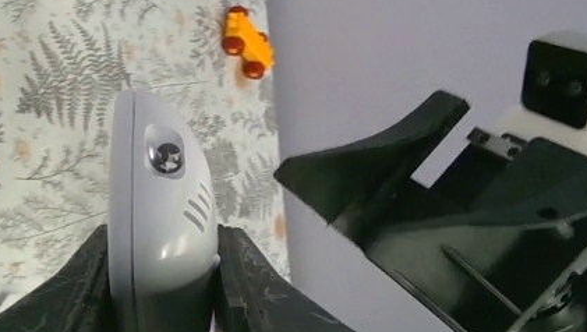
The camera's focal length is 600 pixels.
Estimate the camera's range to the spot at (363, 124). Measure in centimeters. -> 90.7 cm
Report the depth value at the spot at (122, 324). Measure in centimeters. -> 11.1 cm
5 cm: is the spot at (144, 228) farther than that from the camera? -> yes
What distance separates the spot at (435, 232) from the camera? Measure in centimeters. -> 25.7 cm
